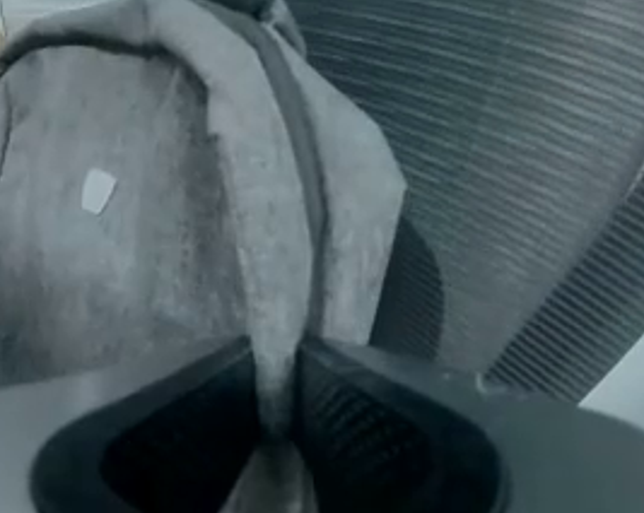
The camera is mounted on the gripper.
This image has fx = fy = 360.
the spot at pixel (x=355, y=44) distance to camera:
23.8cm
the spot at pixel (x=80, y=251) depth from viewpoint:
16.4cm
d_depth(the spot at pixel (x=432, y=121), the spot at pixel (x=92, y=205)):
8.1cm
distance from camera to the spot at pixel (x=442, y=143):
24.7cm
